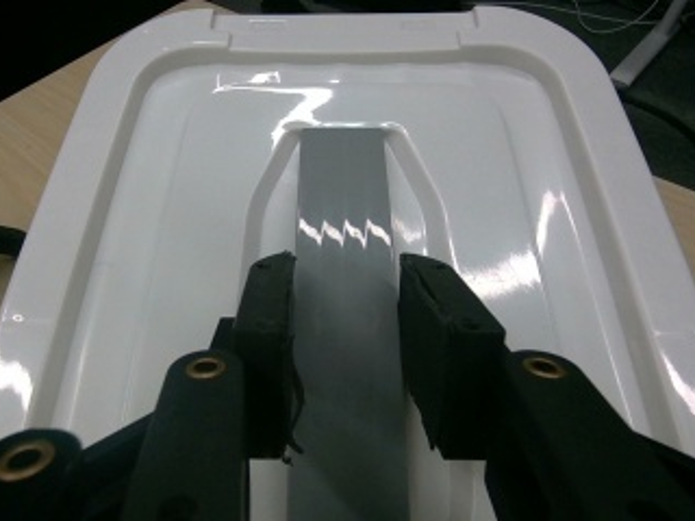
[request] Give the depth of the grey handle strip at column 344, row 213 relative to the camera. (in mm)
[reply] 108 millimeters
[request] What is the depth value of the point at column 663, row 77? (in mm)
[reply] 1605 millimeters
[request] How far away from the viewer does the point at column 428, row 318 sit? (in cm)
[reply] 8.1 centimeters
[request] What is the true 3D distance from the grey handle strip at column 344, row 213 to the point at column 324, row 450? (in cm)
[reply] 5.1 centimeters
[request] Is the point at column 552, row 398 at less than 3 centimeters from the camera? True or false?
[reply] False
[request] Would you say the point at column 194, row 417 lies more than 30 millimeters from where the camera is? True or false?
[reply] True
